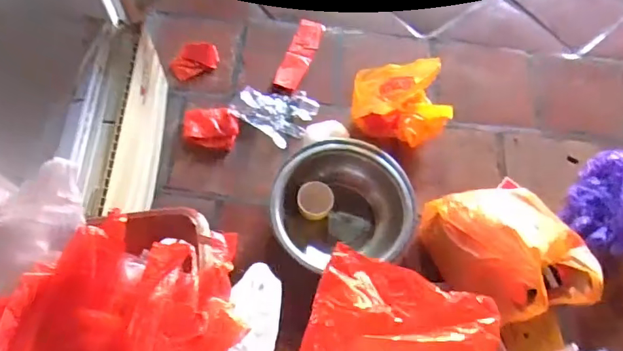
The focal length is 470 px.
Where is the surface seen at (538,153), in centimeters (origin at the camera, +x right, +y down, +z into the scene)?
(68.1, -6.6, 140.9)

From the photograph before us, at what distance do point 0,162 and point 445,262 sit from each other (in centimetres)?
100.3

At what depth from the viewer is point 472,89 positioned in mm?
1573

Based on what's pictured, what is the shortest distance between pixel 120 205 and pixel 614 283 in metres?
1.210

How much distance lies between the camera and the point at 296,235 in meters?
1.181

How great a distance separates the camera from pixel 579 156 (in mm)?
1369

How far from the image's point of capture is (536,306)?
98.7 cm

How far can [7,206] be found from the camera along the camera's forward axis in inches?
27.01

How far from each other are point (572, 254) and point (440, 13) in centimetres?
83.0

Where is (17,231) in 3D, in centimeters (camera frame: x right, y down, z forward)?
(-43.2, 8.2, 69.0)

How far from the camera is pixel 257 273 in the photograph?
82.9 centimetres

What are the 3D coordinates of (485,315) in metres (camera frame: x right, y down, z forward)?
(0.125, 0.101, 0.336)

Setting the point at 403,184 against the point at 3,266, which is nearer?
the point at 3,266

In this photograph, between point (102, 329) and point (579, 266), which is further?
point (579, 266)

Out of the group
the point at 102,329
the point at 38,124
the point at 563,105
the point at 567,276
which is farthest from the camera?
the point at 563,105

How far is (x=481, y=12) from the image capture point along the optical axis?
59.65 inches

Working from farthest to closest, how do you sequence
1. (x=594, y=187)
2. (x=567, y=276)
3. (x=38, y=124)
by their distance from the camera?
(x=594, y=187) > (x=567, y=276) > (x=38, y=124)

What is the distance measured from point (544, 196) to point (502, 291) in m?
0.469

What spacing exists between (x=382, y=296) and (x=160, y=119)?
1093mm

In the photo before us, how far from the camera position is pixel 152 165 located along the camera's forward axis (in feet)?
4.009

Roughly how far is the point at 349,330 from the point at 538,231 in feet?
2.792

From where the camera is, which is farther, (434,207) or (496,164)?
(496,164)

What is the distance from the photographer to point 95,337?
0.641 m
